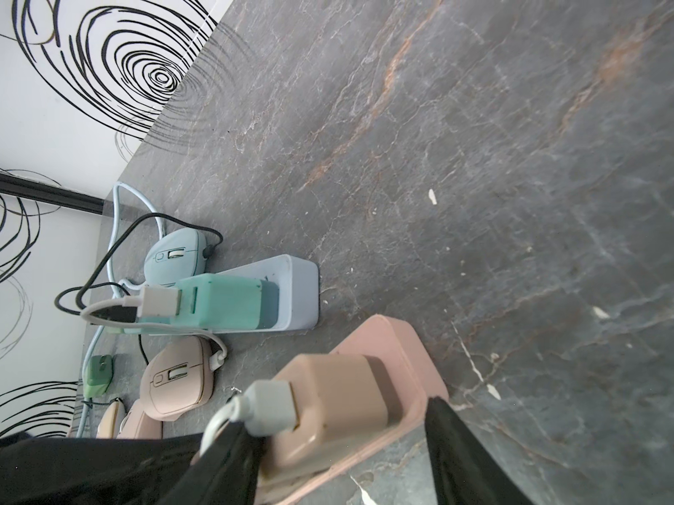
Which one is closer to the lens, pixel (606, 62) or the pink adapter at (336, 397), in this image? pink adapter at (336, 397)
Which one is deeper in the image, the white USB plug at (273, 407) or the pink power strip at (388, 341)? pink power strip
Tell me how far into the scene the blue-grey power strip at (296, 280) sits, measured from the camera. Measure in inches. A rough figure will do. 7
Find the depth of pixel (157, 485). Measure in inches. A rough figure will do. 4
